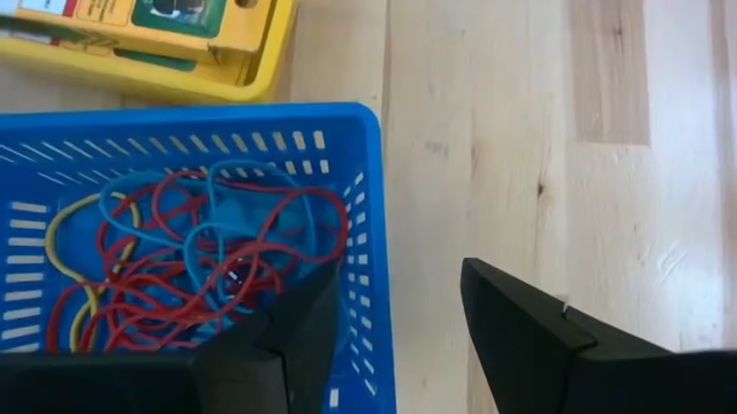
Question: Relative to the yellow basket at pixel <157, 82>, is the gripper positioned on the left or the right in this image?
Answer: Right

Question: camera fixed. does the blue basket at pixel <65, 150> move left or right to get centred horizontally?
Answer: Right

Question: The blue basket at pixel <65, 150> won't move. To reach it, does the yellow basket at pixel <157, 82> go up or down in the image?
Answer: Down

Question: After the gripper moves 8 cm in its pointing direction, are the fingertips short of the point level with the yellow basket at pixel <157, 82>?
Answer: No

